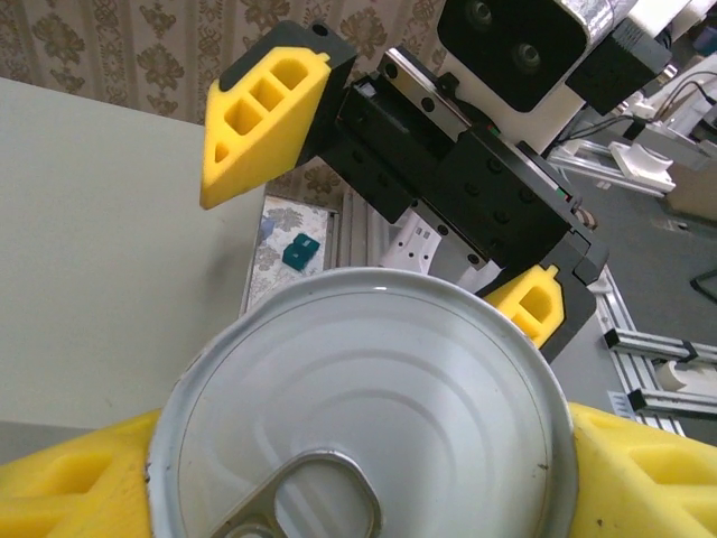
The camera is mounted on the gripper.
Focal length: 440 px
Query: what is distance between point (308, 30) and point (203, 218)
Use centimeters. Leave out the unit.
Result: 13.1
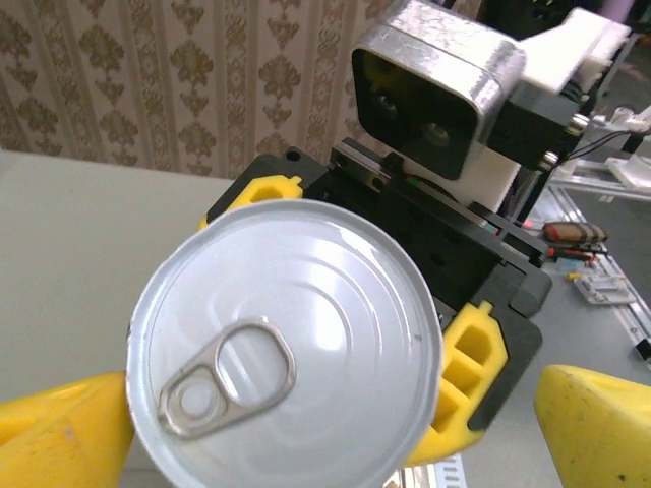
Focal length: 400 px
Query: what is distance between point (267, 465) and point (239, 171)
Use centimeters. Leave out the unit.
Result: 71.7
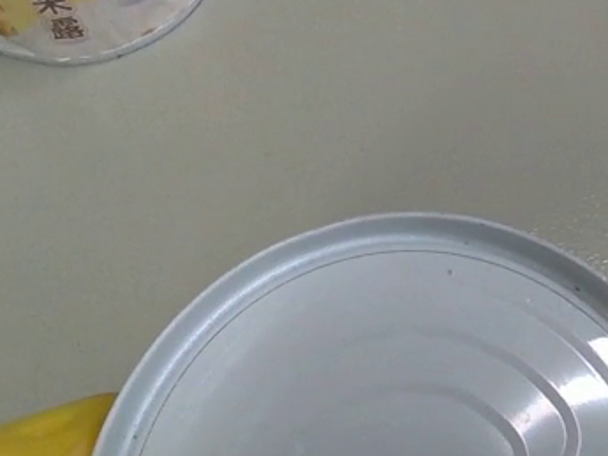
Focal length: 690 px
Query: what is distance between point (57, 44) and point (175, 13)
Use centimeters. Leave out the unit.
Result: 3.1
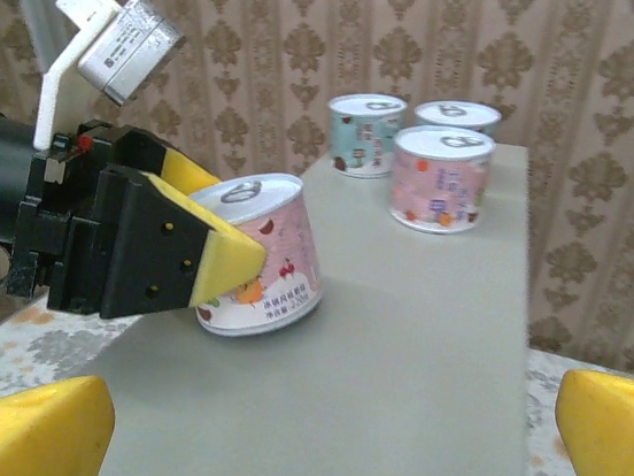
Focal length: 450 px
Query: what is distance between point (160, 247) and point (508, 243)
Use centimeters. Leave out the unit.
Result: 25.0
